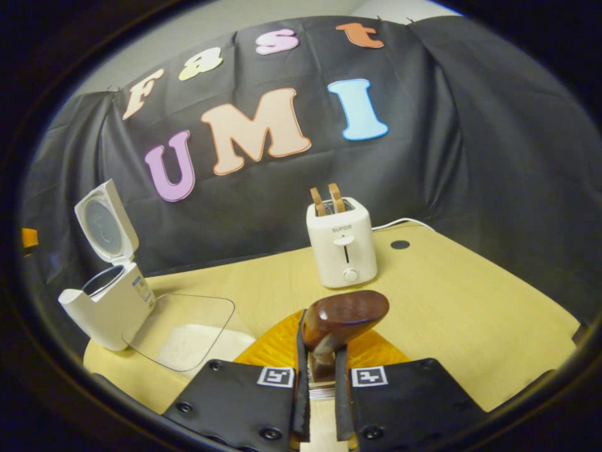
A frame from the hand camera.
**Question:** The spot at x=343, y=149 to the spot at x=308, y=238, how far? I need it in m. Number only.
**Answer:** 0.100

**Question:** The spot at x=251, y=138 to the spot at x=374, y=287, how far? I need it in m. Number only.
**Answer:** 0.169

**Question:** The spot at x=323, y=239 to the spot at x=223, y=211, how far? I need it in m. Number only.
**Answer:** 0.132

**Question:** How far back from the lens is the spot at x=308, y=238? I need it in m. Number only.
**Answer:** 0.192

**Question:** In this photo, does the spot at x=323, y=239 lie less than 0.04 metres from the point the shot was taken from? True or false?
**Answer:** false

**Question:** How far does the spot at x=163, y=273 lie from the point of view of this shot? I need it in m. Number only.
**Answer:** 0.207

